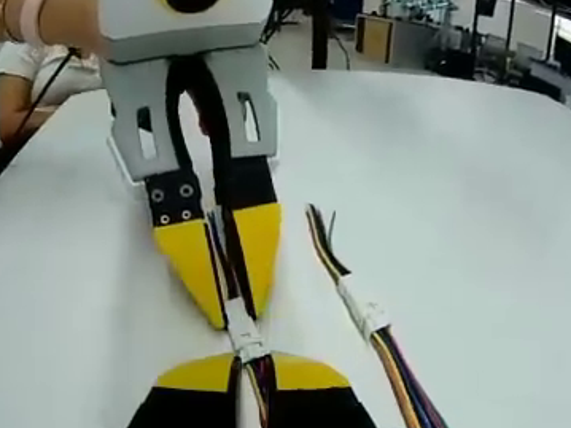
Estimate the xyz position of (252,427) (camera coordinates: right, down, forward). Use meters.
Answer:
(-0.010, 0.080, 0.106)

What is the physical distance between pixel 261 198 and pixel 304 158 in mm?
141

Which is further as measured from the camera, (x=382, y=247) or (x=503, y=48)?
(x=503, y=48)

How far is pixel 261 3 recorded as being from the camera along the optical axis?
120 mm

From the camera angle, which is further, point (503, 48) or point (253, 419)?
point (503, 48)

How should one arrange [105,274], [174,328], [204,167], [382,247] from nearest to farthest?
[174,328] → [105,274] → [382,247] → [204,167]

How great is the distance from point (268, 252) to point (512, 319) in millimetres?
142

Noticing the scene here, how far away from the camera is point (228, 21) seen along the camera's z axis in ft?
0.397

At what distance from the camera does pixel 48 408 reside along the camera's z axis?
0.094 metres

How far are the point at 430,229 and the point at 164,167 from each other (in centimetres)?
16.8

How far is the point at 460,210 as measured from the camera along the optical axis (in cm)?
22.9

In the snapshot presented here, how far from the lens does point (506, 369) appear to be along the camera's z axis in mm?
123

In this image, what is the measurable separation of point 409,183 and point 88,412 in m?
0.257

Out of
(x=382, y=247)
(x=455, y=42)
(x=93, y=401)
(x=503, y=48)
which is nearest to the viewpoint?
(x=93, y=401)

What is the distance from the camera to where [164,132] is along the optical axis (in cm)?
13.6

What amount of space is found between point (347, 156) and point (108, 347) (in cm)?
23.5

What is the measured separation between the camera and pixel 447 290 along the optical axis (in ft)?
0.545

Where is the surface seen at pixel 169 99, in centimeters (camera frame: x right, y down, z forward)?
(-5.4, -5.4, 14.4)

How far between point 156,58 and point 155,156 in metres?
0.049

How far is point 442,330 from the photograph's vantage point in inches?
5.70

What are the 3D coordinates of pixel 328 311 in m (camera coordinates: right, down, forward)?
(0.021, 0.046, 0.154)

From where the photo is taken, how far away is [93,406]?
3.97 inches

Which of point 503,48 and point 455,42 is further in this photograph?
point 455,42
